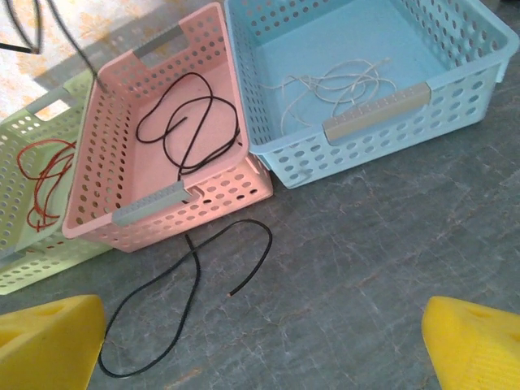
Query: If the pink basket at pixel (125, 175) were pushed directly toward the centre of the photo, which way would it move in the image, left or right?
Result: right
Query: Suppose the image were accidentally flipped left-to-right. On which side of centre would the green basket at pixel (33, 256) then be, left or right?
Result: right
